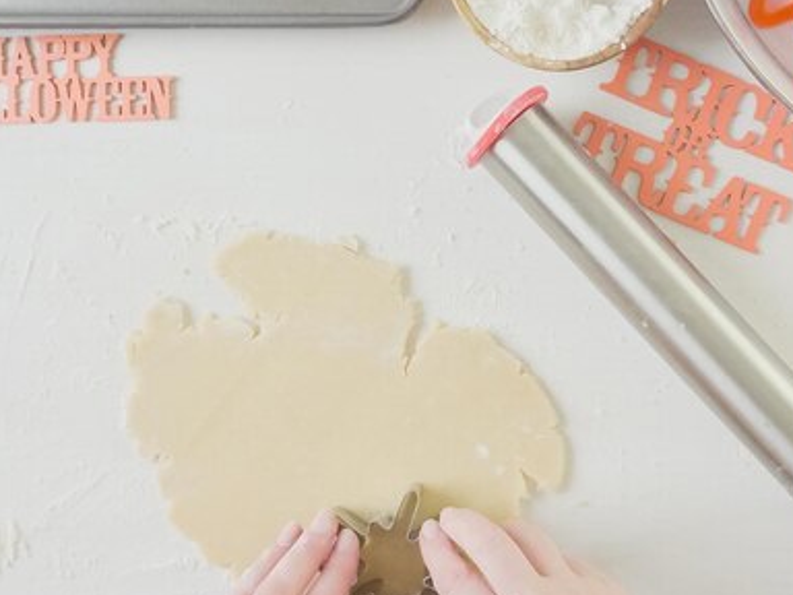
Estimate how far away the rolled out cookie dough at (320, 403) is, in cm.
65.6
